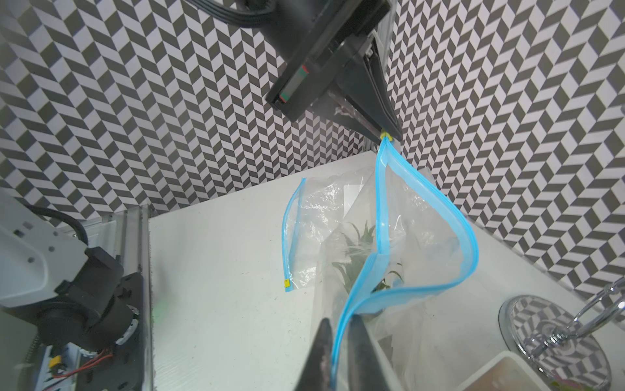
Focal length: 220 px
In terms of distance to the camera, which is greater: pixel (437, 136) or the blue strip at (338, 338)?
Pixel (437, 136).
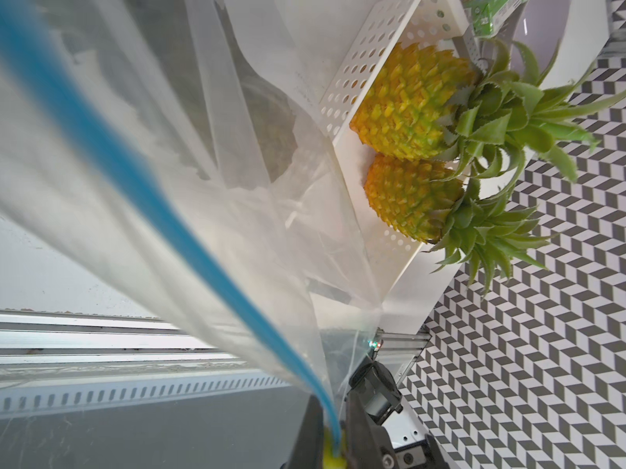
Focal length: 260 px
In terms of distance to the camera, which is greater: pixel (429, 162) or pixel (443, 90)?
Pixel (429, 162).
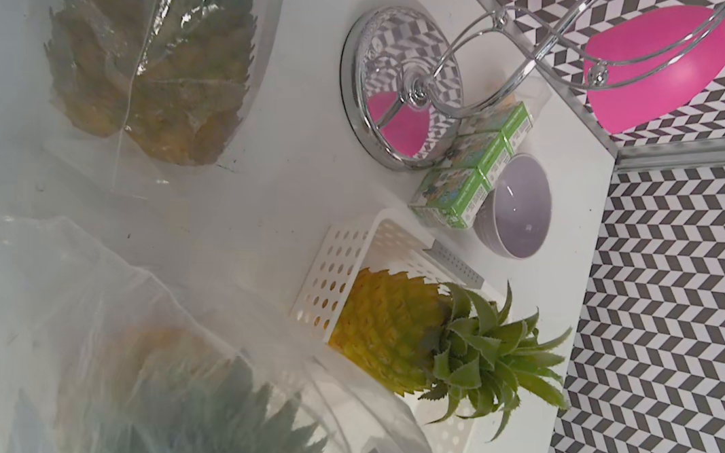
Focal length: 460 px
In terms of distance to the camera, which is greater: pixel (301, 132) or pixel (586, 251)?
Pixel (586, 251).
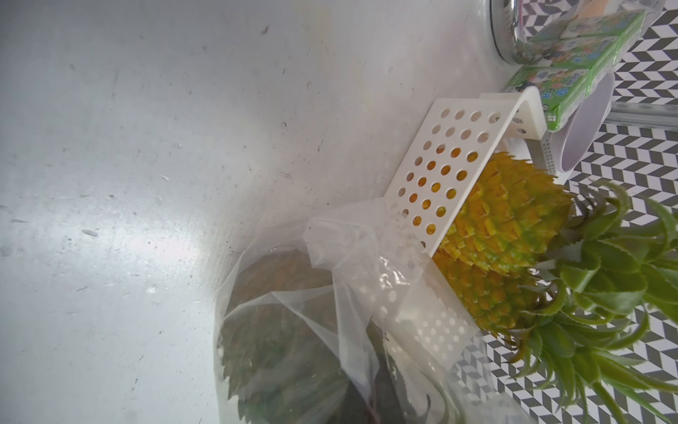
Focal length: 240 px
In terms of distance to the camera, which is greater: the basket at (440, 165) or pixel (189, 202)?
The basket at (440, 165).
